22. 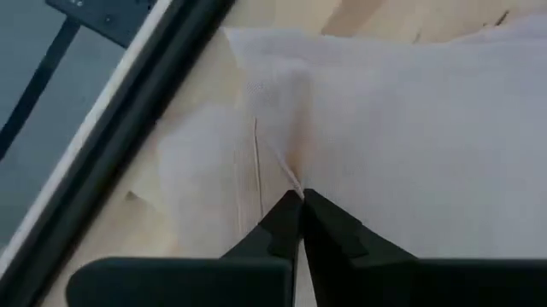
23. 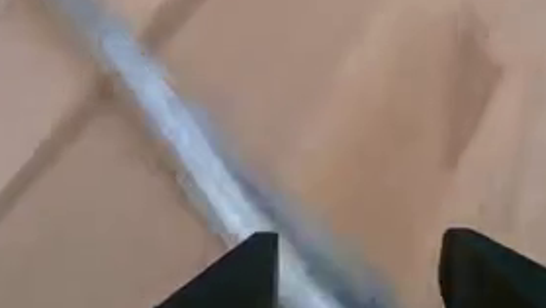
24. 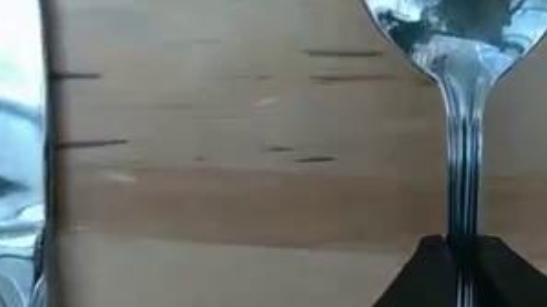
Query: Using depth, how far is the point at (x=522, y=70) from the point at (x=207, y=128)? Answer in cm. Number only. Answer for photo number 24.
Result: 6.3
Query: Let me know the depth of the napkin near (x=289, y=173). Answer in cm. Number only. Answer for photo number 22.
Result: 15.1
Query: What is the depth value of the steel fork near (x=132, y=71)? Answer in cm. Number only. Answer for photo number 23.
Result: 13.9
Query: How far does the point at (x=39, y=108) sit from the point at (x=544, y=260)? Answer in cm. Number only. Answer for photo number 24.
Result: 10.5
